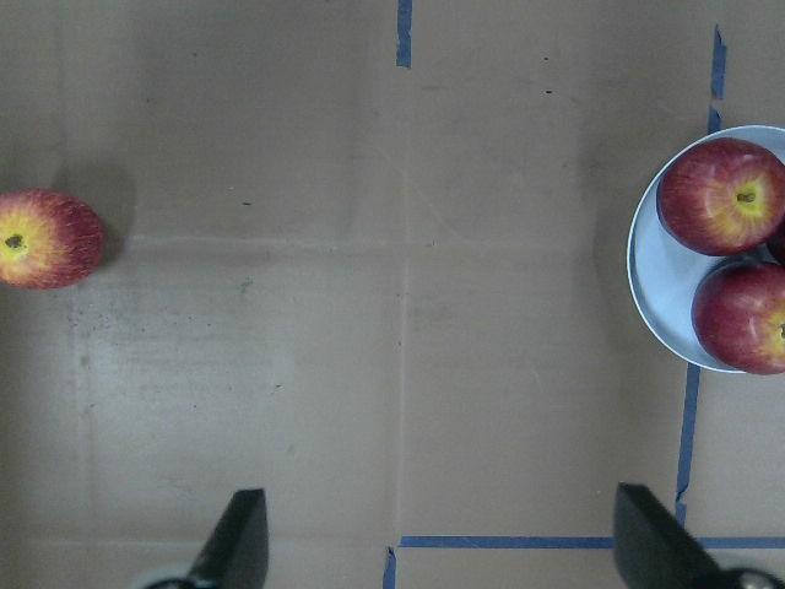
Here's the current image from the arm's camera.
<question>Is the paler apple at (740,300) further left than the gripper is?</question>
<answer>no</answer>
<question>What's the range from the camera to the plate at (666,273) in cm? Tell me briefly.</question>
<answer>The plate at (666,273) sits about 43.3cm away.</answer>
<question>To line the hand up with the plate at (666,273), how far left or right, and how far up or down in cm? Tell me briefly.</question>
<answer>About 19.4cm to the right and 4.9cm up.</answer>
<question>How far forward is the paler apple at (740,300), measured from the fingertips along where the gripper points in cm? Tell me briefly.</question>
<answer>22.9cm or so.</answer>
